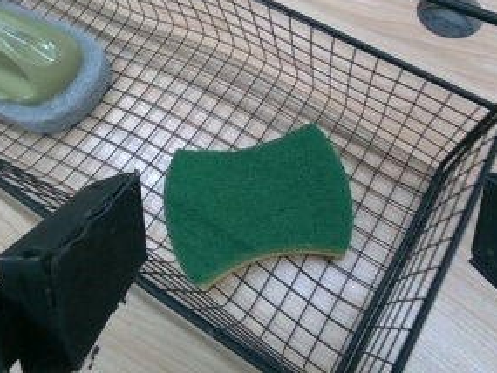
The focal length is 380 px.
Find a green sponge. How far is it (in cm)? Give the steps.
Pixel: (257, 201)
Edge pixels: (168, 225), (348, 181)
Apparent size = √((348 - 168)² + (225 - 181)²) = 185 px
True size ≈ 9.9 cm
Distance = focal length × true size / apparent size = 380 × 9.9 / 185 = 20.3 cm
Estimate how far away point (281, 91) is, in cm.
26.2
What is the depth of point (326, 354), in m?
0.196
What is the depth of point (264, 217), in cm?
20.1
